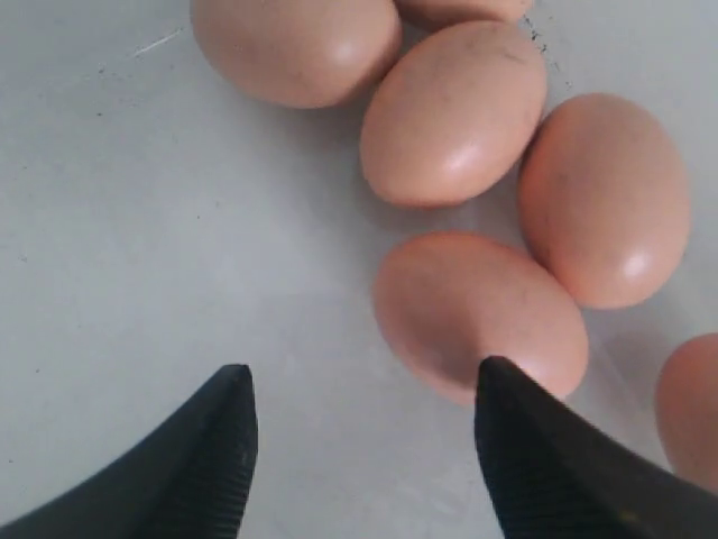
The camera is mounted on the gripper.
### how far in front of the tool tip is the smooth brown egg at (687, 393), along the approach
Around 0.020 m.

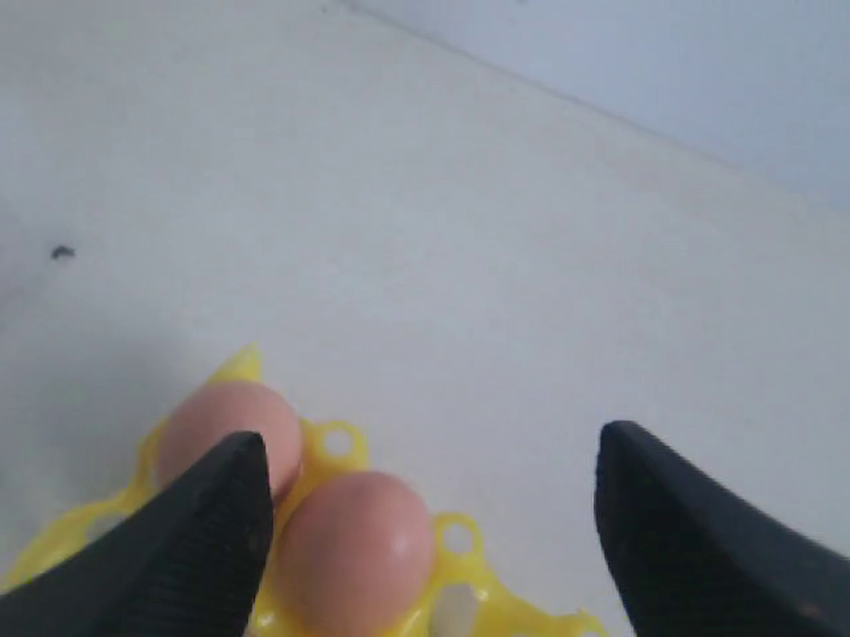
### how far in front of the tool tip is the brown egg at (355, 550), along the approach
Around 0.037 m.

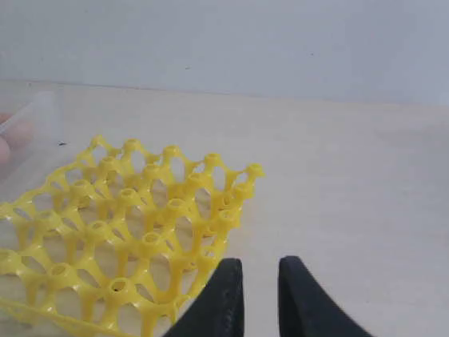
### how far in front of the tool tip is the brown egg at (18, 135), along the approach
Around 0.342 m.

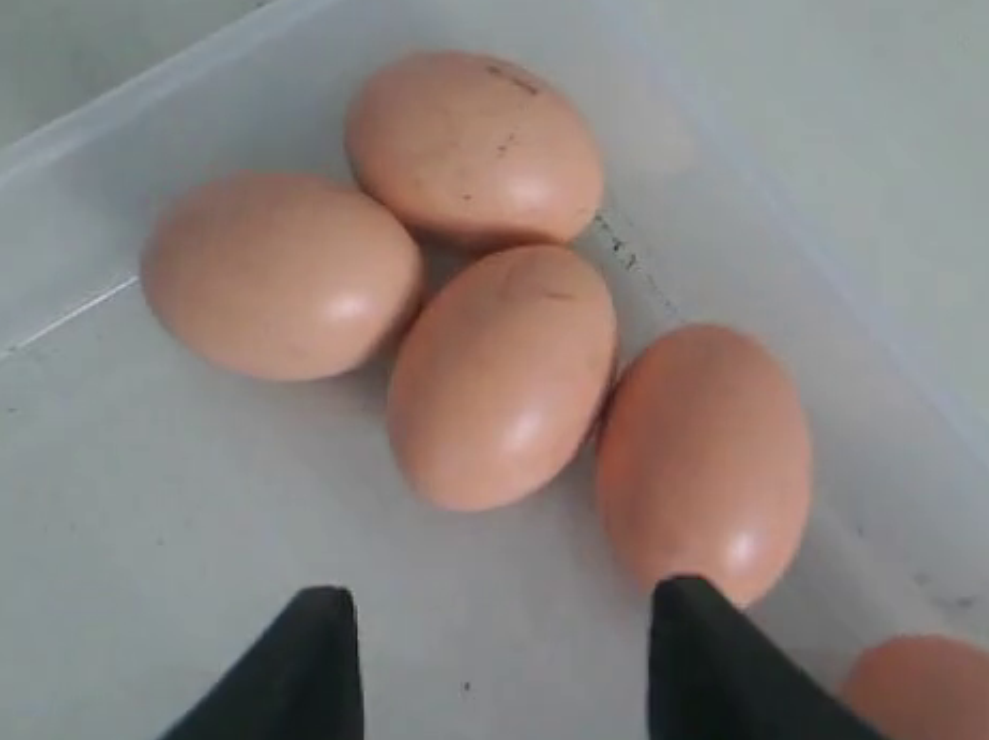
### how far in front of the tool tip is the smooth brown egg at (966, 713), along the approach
Around 0.054 m.

